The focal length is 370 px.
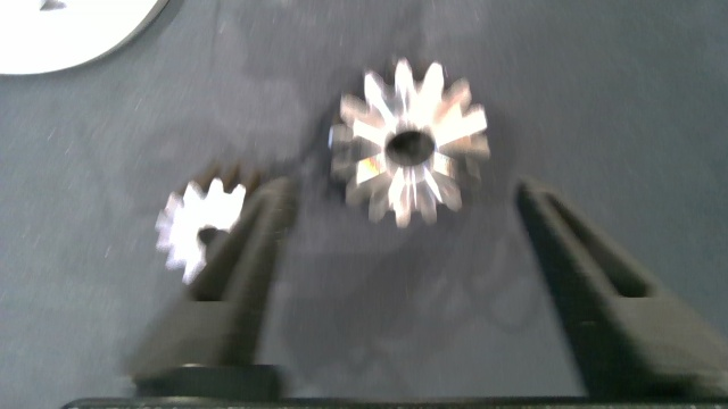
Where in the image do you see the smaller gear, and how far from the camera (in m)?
(200, 227), 0.127 m

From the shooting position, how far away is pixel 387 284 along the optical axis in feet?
0.565

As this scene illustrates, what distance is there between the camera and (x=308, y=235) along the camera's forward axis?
0.522 ft

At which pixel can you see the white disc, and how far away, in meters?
[68, 33], 0.118 meters

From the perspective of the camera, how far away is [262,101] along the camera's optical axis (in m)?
0.135

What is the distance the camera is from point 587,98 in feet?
0.457

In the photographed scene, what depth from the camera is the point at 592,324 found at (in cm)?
7.8

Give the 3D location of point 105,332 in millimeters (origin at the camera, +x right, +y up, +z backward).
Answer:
(-127, -61, -176)

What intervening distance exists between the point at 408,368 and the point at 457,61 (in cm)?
15.3

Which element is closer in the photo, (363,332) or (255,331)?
(255,331)

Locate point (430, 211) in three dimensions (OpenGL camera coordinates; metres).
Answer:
(0.021, -0.002, -0.124)

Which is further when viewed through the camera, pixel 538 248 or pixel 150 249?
pixel 150 249

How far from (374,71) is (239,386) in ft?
0.355

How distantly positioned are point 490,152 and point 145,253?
0.498 feet

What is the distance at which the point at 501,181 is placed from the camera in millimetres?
152

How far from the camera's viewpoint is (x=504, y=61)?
13.2cm

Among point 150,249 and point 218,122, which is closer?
point 218,122

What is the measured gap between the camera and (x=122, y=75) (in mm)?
128

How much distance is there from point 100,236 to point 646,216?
23.7 cm
